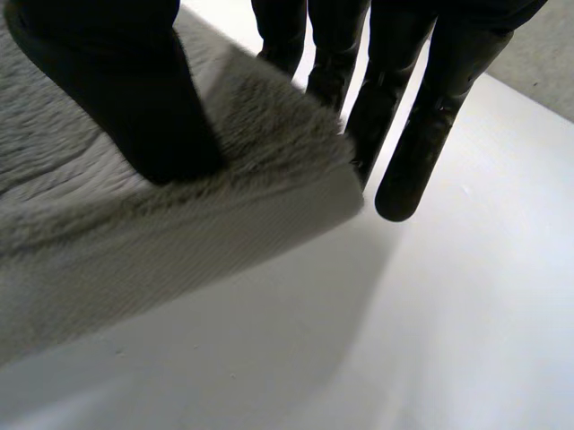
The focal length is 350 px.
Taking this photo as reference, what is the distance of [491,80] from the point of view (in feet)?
1.629

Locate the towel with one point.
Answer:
(135,225)

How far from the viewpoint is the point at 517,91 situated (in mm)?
514

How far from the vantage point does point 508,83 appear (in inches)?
20.30

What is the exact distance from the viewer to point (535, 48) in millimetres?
480

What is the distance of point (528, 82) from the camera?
502mm

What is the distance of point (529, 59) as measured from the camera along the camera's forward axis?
0.490m

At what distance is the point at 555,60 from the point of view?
475mm

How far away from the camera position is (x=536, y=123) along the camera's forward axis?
429mm

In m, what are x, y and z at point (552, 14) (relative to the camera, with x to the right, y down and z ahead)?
(0.348, -0.257, 0.456)
